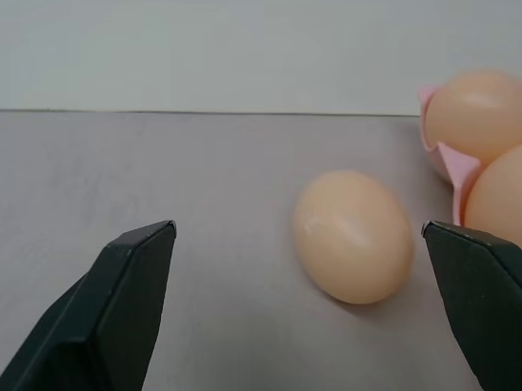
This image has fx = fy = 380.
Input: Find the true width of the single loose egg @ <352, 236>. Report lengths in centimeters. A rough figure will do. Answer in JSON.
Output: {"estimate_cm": 4}
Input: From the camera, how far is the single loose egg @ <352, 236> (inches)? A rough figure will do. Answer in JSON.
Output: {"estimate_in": 5}
